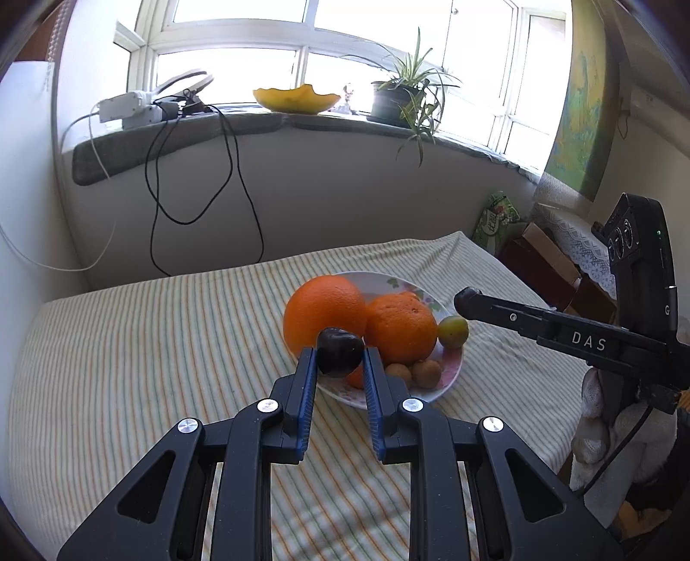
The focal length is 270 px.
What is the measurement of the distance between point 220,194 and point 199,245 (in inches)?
4.52

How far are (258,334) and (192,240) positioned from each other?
329mm

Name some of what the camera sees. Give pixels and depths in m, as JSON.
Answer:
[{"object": "dark plum", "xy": [339, 352], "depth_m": 0.114}]

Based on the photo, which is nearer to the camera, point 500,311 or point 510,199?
point 500,311

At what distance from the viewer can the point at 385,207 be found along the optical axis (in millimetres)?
646

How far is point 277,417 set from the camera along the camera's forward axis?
7.4cm

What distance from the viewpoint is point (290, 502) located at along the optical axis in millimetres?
142

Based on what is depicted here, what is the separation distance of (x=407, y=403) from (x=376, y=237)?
0.646 meters

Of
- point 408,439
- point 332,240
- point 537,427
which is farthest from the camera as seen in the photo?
point 332,240

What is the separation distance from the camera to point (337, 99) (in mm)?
454

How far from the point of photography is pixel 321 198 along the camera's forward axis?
1.823ft

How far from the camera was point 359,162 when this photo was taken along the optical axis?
536 millimetres

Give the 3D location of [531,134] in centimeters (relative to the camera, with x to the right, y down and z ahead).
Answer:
(148.5, -118.3, 140.4)

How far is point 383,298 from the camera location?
0.802 feet

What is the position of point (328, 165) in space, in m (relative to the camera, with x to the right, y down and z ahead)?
(-0.024, -0.253, 0.512)

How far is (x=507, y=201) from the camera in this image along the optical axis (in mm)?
764

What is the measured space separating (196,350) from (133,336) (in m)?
0.085

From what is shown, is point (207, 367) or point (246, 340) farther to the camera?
point (246, 340)
